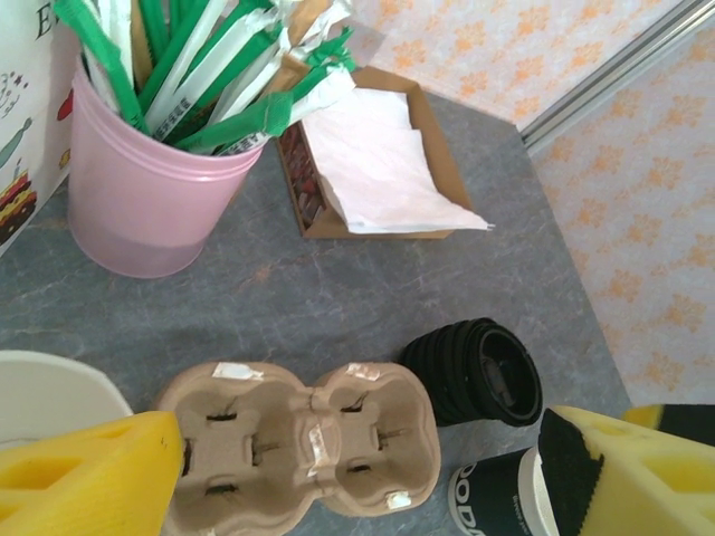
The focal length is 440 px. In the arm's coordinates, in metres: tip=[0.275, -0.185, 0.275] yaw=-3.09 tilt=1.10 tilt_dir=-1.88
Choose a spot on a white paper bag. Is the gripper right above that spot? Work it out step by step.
White paper bag: at (38, 47)
Going straight down, the gripper lands at: (135, 494)
Error right in the image ≈ -0.112 m
Error up in the image ≈ 0.181 m
Image right, in the arm's axes = (cos(yaw), sin(yaw)) = (cos(-3.09), sin(-3.09)) = (-0.999, -0.052)
Image up, in the arm's axes = (-sin(yaw), cos(yaw)) = (0.052, -0.999)
Move = error right × image right + error up × image up = -0.112 × (-0.999, -0.052) + 0.181 × (0.052, -0.999) = (0.121, -0.175) m
Goal = tip + move = (0.275, -0.185) + (0.121, -0.175) = (0.396, -0.360) m
Length of the move = √(0.121² + (-0.175)²) = 0.213 m
Lined up (within 0.02 m)? 0.213 ≥ 0.02, so no
